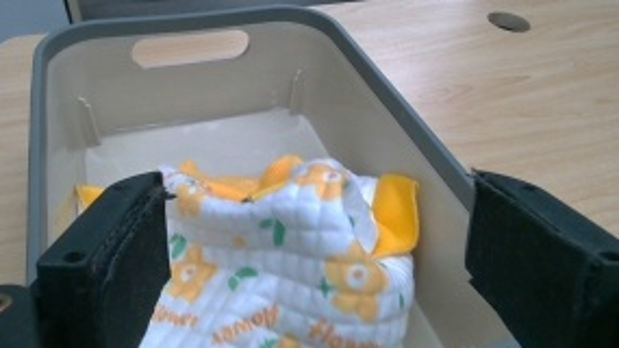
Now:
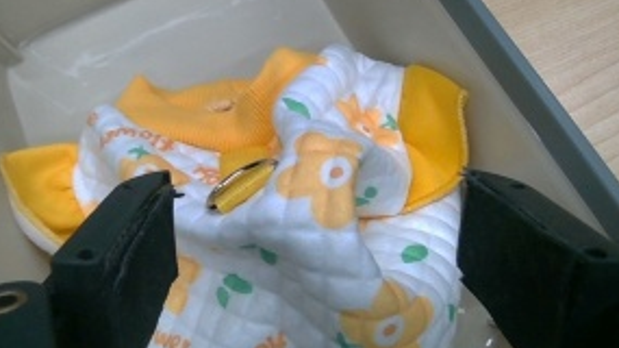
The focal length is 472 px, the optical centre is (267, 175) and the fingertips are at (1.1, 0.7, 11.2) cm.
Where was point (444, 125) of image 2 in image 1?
[402, 207]
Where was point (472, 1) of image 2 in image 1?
[423, 126]
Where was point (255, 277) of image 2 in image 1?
[262, 264]
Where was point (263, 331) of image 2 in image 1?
[262, 302]
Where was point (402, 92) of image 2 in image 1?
[376, 190]
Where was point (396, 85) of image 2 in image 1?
[372, 186]
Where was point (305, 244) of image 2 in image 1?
[308, 210]
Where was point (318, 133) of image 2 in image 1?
[322, 164]
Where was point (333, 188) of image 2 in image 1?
[330, 182]
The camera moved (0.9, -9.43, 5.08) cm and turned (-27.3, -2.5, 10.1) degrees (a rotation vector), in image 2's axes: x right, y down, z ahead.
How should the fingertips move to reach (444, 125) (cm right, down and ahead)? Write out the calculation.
In image 1: (402, 207)
Lens distortion: small
With the camera's turn undone = (402, 207) rotated by (27.3, 2.5, -10.1) degrees = (422, -60)
Disparity in y = -60 - 125 = -185 px
Pixels from centre = -60 - 175 = -235 px
Depth = (focal length * move down - pixels from centre * move ahead) / disparity = (472 * (-9.43) - (-235) * 5.08) / (-185) = (-4450.96 - (-1193.8)) / (-185) = -3257.16 / (-185) = 17.6 cm
Right of the camera = (x - centre x) * depth / focal length = (444 - 267) * 17.6 / 472 = 6.6 cm
Down from the camera = (y - centre y) * depth / focal length = (125 - 175) * 17.6 / 472 = -1.9 cm
From the fingertips = (right, down, depth) - fingertips = (6.6, -1.9, 17.6) - (1.1, 0.7, 11.2) = (5.5, -2.6, 6.4) cm
If I closed now, would that point be between the fingertips? no
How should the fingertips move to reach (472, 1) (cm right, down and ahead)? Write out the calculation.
In image 1: (423, 126)
Lens distortion: small
With the camera's turn undone = (423, 126) rotated by (27.3, 2.5, -10.1) degrees = (445, -175)
Disparity in y = -175 - 1 = -176 px
Pixels from centre = -175 - 175 = -350 px
Depth = (focal length * move down - pixels from centre * move ahead) / disparity = (472 * (-9.43) - (-350) * 5.08) / (-176) = (-4450.96 - (-1778)) / (-176) = -2672.96 / (-176) = 15.2 cm
Right of the camera = (x - centre x) * depth / focal length = (472 - 267) * 15.2 / 472 = 6.6 cm
Down from the camera = (y - centre y) * depth / focal length = (1 - 175) * 15.2 / 472 = -5.6 cm
From the fingertips = (right, down, depth) - fingertips = (6.6, -5.6, 15.2) - (1.1, 0.7, 11.2) = (5.5, -6.3, 4.0) cm
If I closed now, would that point be between the fingertips? no
